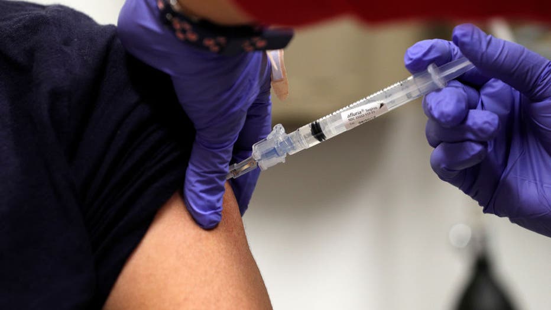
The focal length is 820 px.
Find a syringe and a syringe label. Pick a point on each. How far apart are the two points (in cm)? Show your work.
Syringe: pixel (347, 118), depth ≈ 38.7 cm
Syringe label: pixel (363, 113), depth ≈ 38.4 cm
Difference across the image ≈ 0.7 cm
Depth difference = 38.7 - 38.4 = 0.3 cm
Straight-line distance = sqrt(difference across the image^2 + depth difference^2) = sqrt(0.7^2 + 0.3^2) = 0.8 cm
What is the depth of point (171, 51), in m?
0.346
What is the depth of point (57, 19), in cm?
37.1
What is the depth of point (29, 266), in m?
0.338
